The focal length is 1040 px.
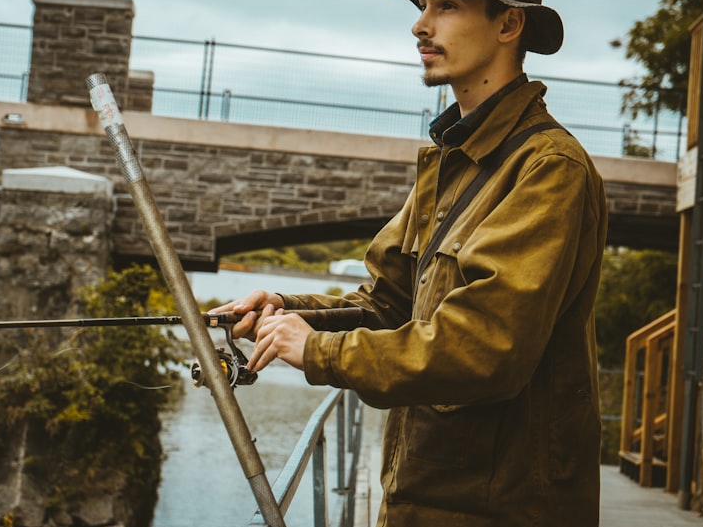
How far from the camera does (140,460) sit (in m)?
9.65

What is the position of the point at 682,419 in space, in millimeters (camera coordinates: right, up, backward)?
(2560, -1207, -8197)

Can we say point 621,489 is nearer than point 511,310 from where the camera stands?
No

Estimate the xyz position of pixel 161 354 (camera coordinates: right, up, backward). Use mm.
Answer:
(-1741, -835, -9471)

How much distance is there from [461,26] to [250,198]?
384 inches

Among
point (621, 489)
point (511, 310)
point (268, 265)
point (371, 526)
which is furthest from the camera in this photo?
point (268, 265)

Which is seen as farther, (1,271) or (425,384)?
(1,271)

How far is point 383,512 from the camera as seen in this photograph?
1.87 meters

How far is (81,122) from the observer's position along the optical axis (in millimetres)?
11478

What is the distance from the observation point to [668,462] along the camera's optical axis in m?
8.33

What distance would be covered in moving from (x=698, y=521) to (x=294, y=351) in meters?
6.01

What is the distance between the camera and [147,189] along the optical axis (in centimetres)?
183

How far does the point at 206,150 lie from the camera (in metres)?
11.5

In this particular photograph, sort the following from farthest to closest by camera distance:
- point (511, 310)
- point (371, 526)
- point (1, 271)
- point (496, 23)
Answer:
point (1, 271)
point (371, 526)
point (496, 23)
point (511, 310)

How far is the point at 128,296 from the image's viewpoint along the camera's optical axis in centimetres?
960

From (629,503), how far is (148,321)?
256 inches

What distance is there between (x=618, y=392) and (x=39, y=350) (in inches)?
422

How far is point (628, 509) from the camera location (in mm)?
7380

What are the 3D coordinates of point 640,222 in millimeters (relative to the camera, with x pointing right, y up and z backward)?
(3375, 481, -12309)

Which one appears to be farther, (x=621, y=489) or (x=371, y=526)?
(x=621, y=489)

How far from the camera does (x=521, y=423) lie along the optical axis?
5.70 ft

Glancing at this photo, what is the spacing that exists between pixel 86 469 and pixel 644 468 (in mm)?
4860

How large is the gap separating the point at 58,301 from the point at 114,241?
1.03m
